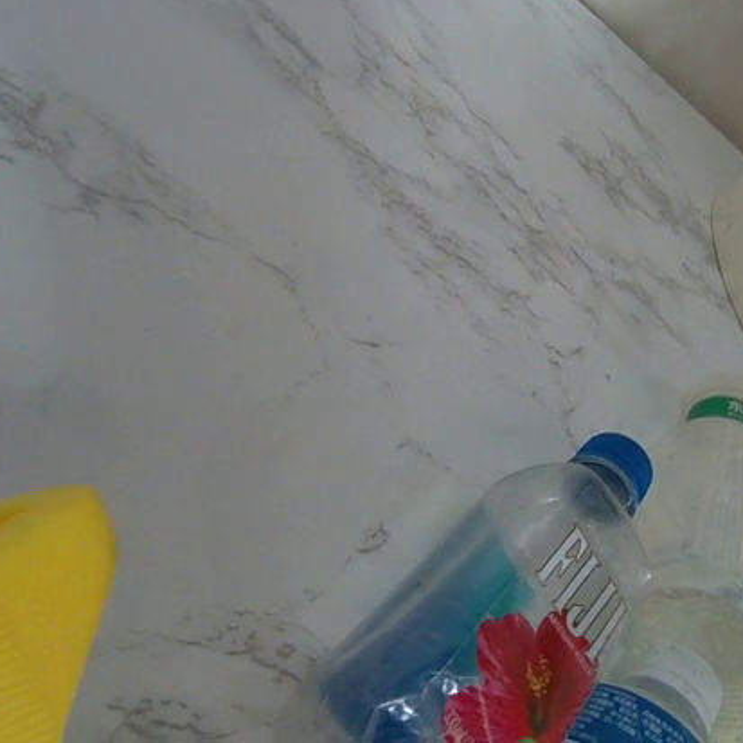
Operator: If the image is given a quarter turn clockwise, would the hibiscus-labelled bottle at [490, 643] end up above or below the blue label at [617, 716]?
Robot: above
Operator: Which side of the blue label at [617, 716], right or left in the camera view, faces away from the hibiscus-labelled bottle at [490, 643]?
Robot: right
